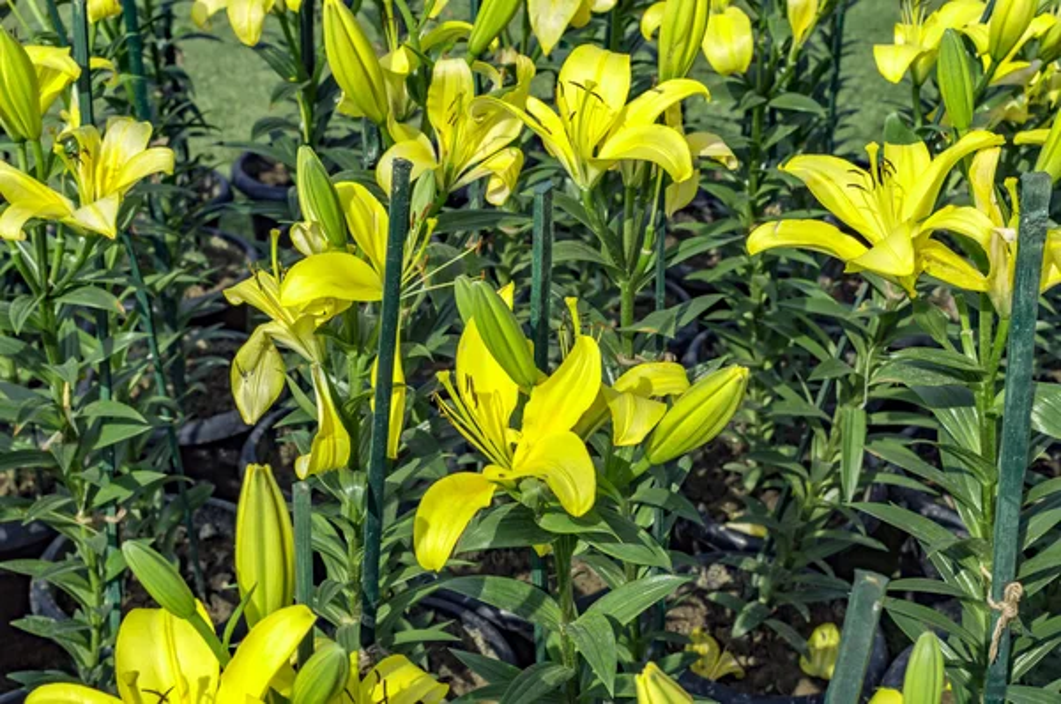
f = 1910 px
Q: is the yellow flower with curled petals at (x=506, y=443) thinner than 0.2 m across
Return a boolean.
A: true
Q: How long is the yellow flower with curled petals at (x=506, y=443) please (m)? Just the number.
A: 0.21
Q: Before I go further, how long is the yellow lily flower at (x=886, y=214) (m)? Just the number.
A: 0.22
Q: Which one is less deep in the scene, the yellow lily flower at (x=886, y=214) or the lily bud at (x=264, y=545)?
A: lily bud
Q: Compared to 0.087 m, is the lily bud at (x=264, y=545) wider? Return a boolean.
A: false
